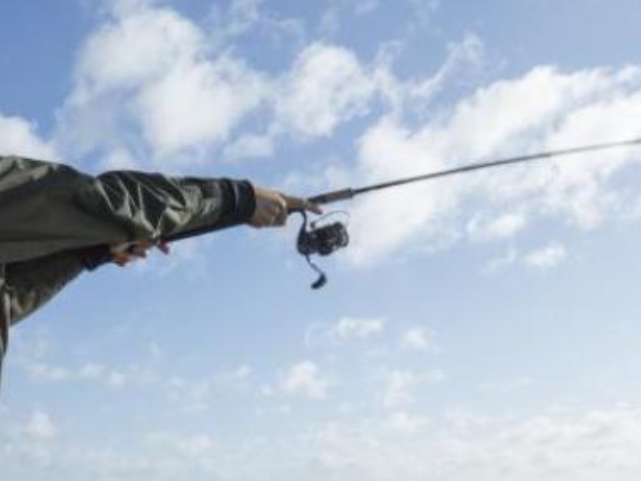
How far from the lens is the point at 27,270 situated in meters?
4.13

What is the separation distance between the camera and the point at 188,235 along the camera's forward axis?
4.46 m

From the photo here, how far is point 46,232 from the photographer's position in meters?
3.86

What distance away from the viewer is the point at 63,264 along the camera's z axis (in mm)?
4226

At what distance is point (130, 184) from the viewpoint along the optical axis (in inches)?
161
